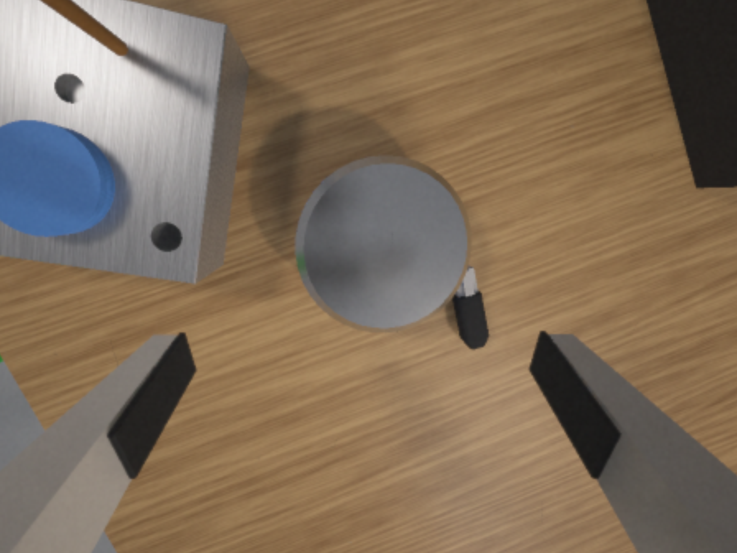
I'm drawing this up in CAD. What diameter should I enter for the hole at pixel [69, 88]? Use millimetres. 11 millimetres
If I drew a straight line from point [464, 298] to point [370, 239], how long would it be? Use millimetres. 71 millimetres
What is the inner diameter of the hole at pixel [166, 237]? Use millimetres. 12 millimetres
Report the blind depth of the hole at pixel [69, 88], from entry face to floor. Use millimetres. 6 millimetres
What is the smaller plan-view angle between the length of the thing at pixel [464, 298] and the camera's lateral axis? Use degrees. 77 degrees
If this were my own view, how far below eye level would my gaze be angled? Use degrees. 75 degrees
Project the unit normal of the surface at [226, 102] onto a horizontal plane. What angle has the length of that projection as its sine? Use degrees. 90 degrees
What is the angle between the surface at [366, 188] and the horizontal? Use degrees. 0 degrees
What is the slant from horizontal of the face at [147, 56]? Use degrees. 0 degrees
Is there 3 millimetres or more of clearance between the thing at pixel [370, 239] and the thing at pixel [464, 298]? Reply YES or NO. YES
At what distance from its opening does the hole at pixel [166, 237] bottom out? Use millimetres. 18 millimetres
